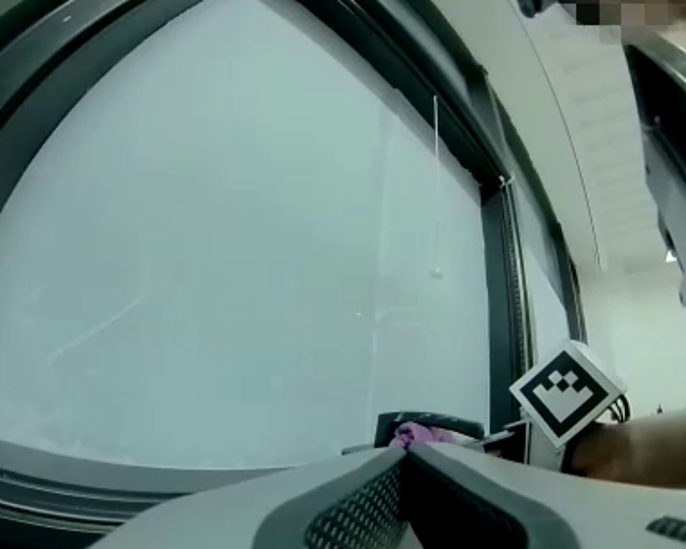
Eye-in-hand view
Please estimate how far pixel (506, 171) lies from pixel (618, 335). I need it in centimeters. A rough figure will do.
approximately 274 centimetres

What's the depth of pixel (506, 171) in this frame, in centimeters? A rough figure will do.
approximately 69 centimetres

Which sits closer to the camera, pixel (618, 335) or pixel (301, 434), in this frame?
pixel (301, 434)

